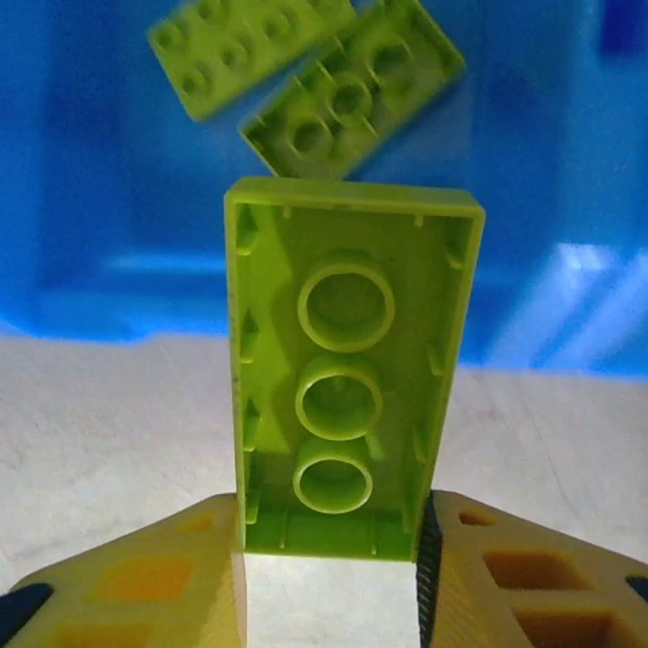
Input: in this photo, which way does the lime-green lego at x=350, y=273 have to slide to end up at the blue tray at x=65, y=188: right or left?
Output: left
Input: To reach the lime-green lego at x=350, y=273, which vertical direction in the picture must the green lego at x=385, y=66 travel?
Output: down
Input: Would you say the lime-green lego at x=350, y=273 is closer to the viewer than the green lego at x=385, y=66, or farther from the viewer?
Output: closer
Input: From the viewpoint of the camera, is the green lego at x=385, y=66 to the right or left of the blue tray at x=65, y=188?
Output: right
